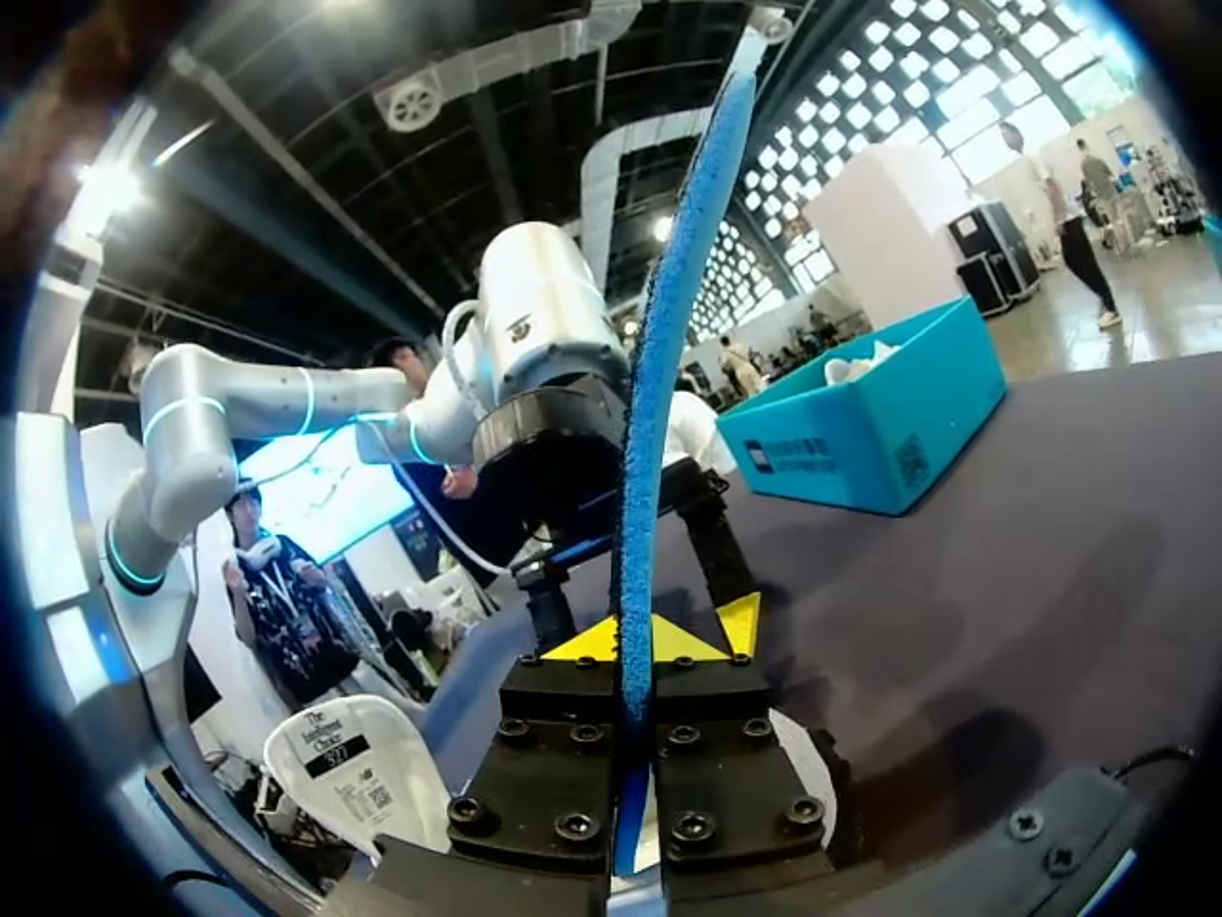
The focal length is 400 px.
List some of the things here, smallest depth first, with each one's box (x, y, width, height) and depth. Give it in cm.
- teal plastic bin: [718, 298, 288, 218]; 32.4 cm
- white cloth: [825, 340, 74, 46]; 61.0 cm
- large display screen: [239, 426, 173, 138]; 147.9 cm

